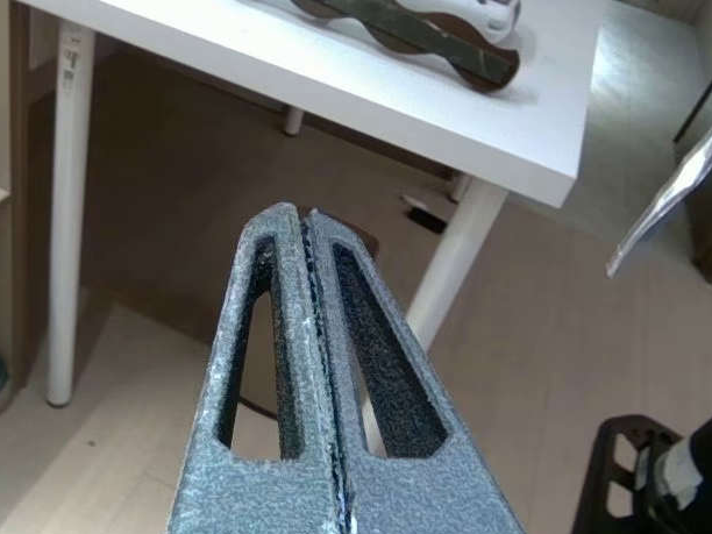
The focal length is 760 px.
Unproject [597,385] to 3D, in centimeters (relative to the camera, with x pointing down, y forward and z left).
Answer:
(23.8, 159.4, -47.0)

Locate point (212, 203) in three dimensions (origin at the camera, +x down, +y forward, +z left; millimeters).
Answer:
(-138, 1618, 316)

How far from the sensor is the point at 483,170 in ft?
2.230

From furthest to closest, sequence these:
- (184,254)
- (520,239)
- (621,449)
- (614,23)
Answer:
(614,23) → (520,239) → (184,254) → (621,449)

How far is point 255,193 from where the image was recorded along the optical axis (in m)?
1.700

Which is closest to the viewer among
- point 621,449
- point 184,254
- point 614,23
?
point 621,449

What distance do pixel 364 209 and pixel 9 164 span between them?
104.9cm

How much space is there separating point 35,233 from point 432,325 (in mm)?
569

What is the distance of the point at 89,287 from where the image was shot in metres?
1.322

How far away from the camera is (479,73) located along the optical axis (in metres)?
0.722

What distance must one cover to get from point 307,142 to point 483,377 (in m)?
0.775

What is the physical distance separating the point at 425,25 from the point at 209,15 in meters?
0.204

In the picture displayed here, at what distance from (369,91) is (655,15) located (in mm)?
3323

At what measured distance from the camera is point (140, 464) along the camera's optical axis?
110.4 cm

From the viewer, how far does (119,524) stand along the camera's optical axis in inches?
40.24

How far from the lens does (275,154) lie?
1845 mm

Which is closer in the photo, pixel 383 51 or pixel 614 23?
pixel 383 51

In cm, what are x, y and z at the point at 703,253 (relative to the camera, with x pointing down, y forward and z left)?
(-3.4, 203.1, -84.9)

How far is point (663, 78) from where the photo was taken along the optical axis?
3.009 metres

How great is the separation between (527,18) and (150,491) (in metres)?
0.817

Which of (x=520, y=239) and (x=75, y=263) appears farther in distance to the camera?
(x=520, y=239)

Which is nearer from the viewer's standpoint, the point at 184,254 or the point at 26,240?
the point at 26,240

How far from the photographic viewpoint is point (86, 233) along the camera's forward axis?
1.418 m
